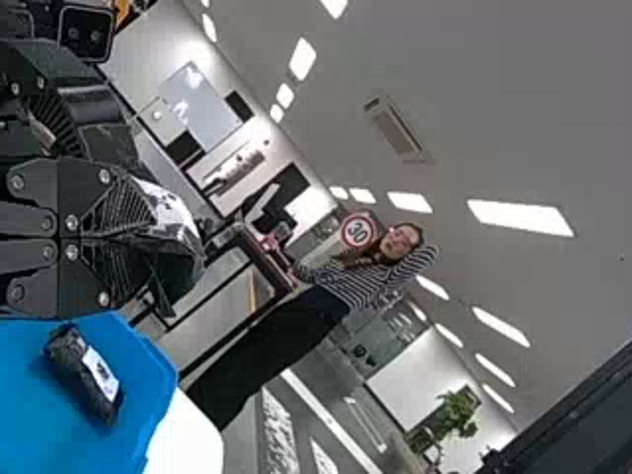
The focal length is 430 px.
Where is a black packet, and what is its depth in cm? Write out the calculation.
Location: (81, 370)
Edge pixels: (50, 334), (117, 412)
Size in pixels = √((117 − 50)² + (412 − 334)²) = 103 px
True size ≈ 12.5 cm
Depth = focal length × true size / size in pixels = 430 × 12.5 / 103 = 52.2 cm
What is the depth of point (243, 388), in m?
1.965
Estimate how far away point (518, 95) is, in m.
2.729
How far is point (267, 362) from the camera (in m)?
1.987
